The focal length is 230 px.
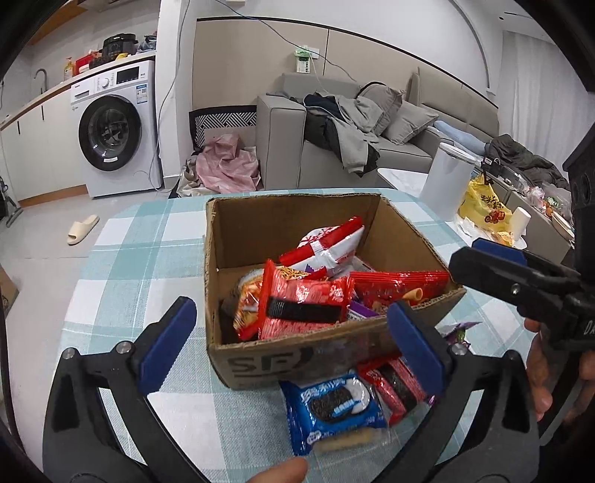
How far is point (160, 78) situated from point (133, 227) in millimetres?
1177

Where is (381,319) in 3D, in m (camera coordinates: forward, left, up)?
(0.134, -0.059, -0.056)

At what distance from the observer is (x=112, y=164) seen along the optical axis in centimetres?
108.6

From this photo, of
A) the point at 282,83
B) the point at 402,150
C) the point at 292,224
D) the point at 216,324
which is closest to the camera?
the point at 216,324

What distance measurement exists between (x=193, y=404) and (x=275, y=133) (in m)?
1.177

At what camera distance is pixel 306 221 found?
0.260 m

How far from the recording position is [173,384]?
0.550 ft

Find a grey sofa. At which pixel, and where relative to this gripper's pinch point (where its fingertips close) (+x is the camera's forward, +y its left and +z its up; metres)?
(298, 149), offset (1.074, -0.035, 0.501)

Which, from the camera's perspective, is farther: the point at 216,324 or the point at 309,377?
the point at 309,377

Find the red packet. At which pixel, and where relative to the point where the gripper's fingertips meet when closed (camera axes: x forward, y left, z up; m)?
(303, 308), offset (0.027, -0.009, -0.019)

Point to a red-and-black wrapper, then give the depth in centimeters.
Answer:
(394,383), 16.7 centimeters

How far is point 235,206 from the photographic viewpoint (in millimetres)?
234

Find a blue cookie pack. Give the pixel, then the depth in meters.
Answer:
[331,409], 0.135 meters

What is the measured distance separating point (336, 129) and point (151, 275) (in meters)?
1.220

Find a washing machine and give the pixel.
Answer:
(115, 130)

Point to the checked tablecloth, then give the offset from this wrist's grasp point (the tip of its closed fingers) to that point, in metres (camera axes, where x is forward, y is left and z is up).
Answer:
[122, 268], offset (0.140, 0.251, -0.017)

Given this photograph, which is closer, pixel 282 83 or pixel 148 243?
pixel 148 243

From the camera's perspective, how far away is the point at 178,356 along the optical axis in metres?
0.193

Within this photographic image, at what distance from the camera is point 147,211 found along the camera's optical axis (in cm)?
38.7

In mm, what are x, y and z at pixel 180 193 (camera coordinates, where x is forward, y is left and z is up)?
(1270, 679, 249)

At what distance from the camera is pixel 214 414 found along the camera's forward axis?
153 mm

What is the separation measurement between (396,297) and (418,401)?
11.1 cm

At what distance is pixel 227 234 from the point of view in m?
0.250
